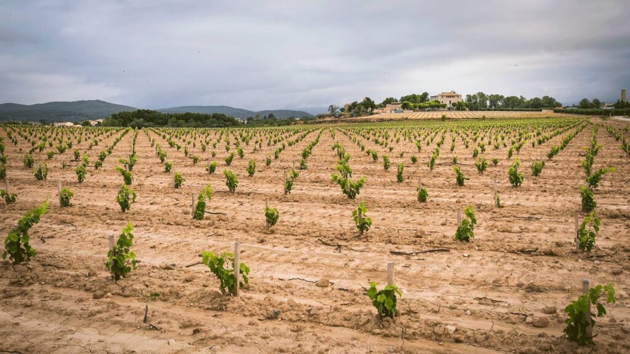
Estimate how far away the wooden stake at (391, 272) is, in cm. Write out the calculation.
Endpoints: (390, 261), (390, 285)
Physical size ≈ 33.8 cm
Apparent size = 285 − 261 = 24 px
Focal length ≈ 390 px
Depth = focal length × physical size / apparent size = 390 × 33.8 / 24 = 549.2 cm
